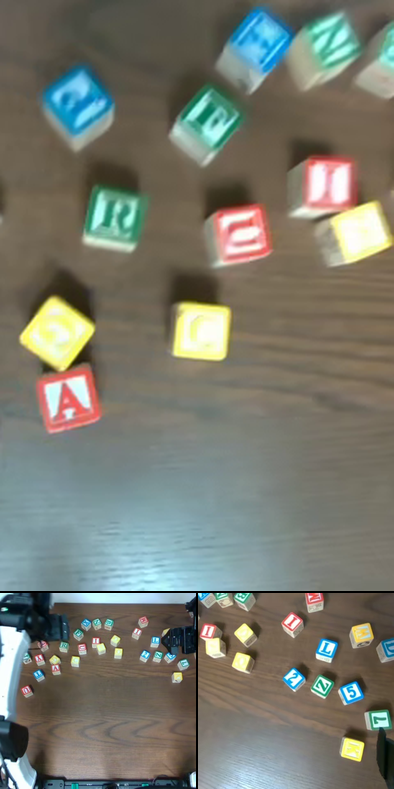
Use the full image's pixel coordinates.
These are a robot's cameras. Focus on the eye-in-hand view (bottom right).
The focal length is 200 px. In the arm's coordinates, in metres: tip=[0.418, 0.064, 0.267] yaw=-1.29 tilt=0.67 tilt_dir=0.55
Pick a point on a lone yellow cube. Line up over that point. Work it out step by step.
Lone yellow cube: at (353, 748)
Spot straight below the gripper: (303, 738)
Offset right in the picture: about 0.079 m
Offset up in the picture: about -0.014 m
Picture right, in the arm's axes = (cos(yaw), sin(yaw)) = (cos(-1.29), sin(-1.29)) = (0.277, -0.961)
Picture up, in the arm's axes = (-sin(yaw), cos(yaw)) = (0.961, 0.277)
Move = offset right * picture right + offset up * picture up = 0.079 * (0.277, -0.961) + (-0.014) * (0.961, 0.277) = (0.008, -0.080) m
Goal = tip + move = (0.418, 0.064) + (0.008, -0.080) = (0.426, -0.016) m
Length of the move = sqrt(0.008^2 + (-0.080)^2) = 0.080 m
Already lined up (within 0.02 m)? 0.080 >= 0.02, so no
